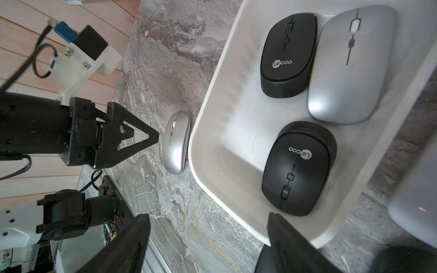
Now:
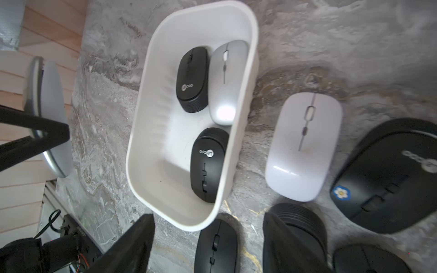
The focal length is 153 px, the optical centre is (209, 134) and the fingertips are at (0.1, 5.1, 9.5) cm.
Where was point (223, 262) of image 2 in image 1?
out of view
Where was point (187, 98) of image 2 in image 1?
[277, 78]
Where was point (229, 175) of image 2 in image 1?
[343, 191]
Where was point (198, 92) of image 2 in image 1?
[299, 72]
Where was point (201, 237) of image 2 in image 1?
[265, 250]
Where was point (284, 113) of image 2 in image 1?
out of view
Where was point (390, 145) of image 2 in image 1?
out of view
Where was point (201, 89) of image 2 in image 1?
[303, 69]
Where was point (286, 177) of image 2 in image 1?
out of view
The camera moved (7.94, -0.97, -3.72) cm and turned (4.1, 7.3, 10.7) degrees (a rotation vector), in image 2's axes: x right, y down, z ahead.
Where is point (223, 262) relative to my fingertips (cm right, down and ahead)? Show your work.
Same point in image 1: out of view, so can't triangulate
Depth ≈ 18.8 cm
Right of the camera ≈ 1.7 cm
Down from the camera ≈ 14.7 cm
Offset = (right, down, depth) − fingertips = (1.7, 14.7, 18.8) − (0.1, 5.1, 9.5) = (1.6, 9.6, 9.3) cm
Between the fingers? no
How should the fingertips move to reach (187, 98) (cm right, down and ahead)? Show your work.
Same point in image 1: (277, 78)
Lens distortion: small
Without the rotation = (277, 78) rotated by (-4.1, -7.3, -10.7) degrees = (244, 83)
Parallax in x = 244 − 187 = 57 px
Pixels from centre = 244 − 209 = 35 px
Depth = (focal length × move right − pixels from centre × move ahead) ÷ parallax = (153 × 7.94 − 35 × (-3.72)) ÷ 57 = (1214.82 − (-130.2)) ÷ 57 = 1345.02 ÷ 57 = 23.6 cm
Right of the camera ≈ -3.5 cm
Down from the camera ≈ -5.2 cm
Offset = (right, down, depth) − fingertips = (-3.5, -5.2, 23.6) − (0.1, 5.1, 9.5) = (-3.6, -10.3, 14.1) cm
Between the fingers? no
